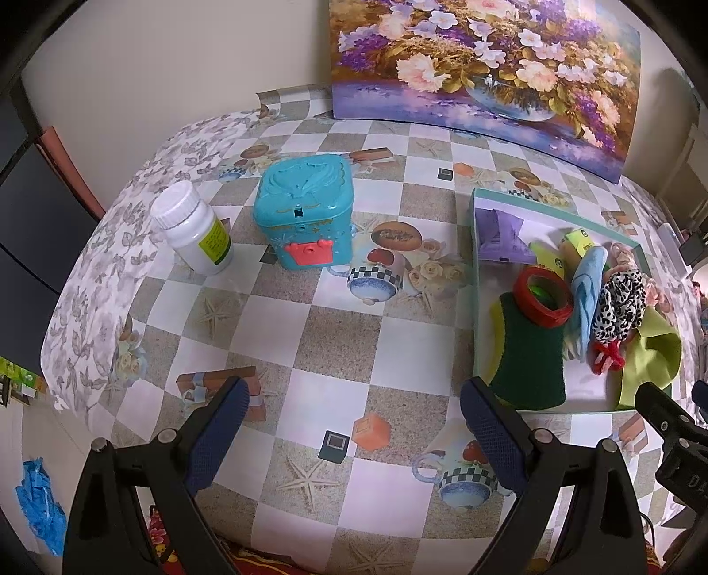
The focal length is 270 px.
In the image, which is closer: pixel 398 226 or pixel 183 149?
pixel 398 226

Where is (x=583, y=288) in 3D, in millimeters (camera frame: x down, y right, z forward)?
(-12, 181, 156)

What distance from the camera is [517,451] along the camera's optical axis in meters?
0.061

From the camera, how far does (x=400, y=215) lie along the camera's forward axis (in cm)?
29.0

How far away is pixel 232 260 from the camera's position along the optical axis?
284 mm

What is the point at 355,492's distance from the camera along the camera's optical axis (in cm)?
17.5

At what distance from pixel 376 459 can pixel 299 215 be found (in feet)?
0.643

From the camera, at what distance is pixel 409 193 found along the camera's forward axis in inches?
12.03

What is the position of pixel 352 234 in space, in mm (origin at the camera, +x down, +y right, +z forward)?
(-74, 0, 284)

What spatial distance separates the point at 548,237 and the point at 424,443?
27.2 centimetres

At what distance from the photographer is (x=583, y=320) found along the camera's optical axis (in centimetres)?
16.6

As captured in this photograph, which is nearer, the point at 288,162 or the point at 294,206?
the point at 294,206

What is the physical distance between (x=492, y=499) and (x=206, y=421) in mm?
221

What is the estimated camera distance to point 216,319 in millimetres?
252

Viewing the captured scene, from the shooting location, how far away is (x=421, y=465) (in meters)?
0.180

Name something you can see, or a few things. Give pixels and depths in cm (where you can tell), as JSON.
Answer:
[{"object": "dark green sponge", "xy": [526, 358], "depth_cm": 17.7}, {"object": "teal toy box", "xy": [305, 212], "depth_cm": 19.1}, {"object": "shallow teal-rimmed tray", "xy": [475, 265], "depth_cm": 22.7}, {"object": "white pill bottle", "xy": [194, 229], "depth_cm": 21.8}, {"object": "red tape ring", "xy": [543, 300]}, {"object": "black-and-white spotted scrunchie", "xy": [620, 305]}]

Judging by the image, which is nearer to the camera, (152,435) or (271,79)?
(152,435)

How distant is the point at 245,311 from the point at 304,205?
0.123 m
